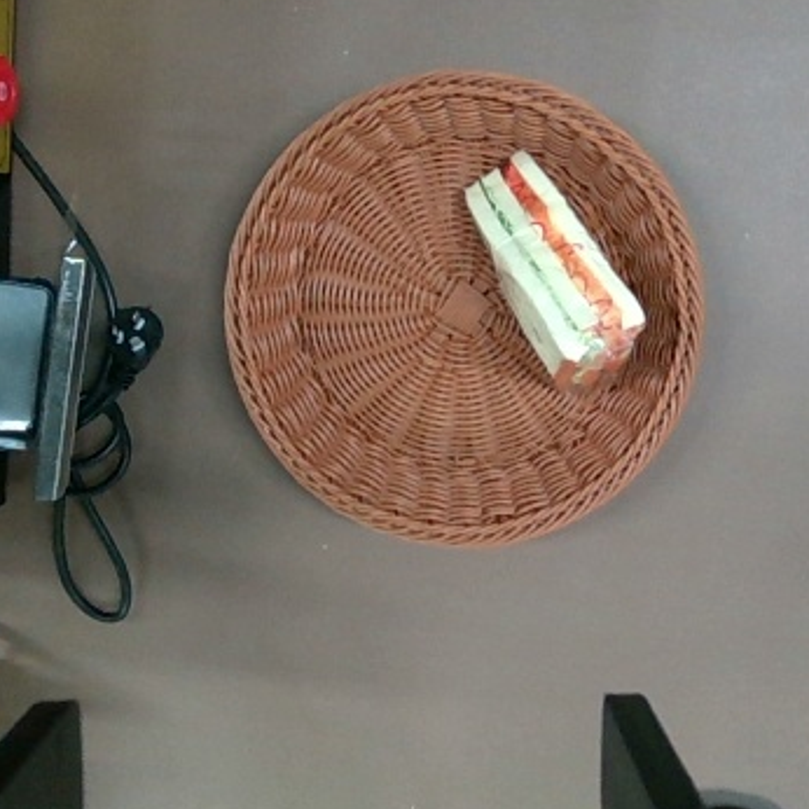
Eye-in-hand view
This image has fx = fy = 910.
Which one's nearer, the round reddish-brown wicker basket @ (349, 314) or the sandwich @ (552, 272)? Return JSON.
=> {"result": "sandwich"}
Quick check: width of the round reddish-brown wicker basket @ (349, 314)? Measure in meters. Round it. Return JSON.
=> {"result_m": 0.29}
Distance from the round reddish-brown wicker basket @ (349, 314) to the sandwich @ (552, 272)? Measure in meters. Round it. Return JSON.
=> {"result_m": 0.16}
